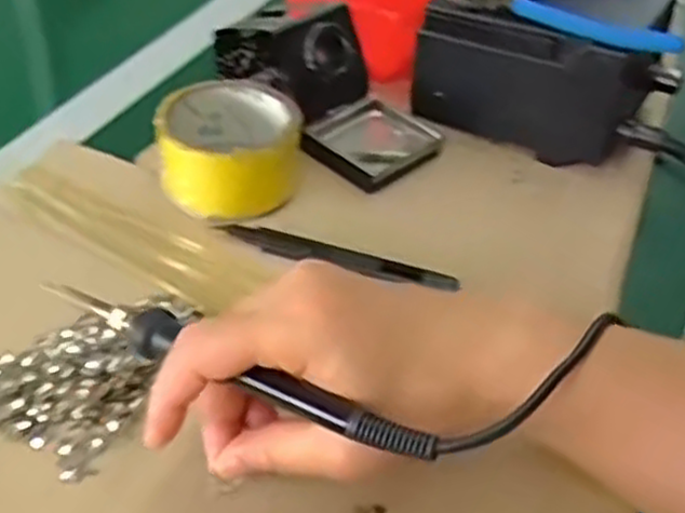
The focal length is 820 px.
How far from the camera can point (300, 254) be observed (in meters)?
0.475

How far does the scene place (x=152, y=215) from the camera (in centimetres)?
49.7

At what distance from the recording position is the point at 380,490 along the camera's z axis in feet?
1.197

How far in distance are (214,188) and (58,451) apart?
7.21 inches

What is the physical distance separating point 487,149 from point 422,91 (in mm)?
61

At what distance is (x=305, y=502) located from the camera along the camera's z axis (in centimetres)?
36.0

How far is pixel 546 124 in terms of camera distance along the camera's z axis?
55.0 cm

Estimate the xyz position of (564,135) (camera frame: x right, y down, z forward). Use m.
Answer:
(0.145, -0.079, 0.547)

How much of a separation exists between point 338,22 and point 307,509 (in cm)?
33.1

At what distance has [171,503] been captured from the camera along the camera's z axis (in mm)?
355

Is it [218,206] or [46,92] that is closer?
[218,206]

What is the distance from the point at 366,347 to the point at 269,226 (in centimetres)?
19.7

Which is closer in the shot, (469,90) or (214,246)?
(214,246)

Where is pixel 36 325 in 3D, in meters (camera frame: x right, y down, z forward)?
(-0.162, 0.036, 0.425)

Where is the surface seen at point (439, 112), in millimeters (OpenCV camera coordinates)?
(68, -101, 584)

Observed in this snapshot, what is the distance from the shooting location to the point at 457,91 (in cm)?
56.8

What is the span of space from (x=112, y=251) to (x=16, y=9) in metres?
0.799

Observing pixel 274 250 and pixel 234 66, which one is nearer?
pixel 274 250

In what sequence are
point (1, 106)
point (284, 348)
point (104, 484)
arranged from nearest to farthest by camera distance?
point (284, 348) → point (104, 484) → point (1, 106)

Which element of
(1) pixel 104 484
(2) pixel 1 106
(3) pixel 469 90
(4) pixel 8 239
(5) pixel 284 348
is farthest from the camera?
(2) pixel 1 106

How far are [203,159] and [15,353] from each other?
0.498 feet

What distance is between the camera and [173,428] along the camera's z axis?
32.6 centimetres

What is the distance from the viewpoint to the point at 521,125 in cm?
56.0
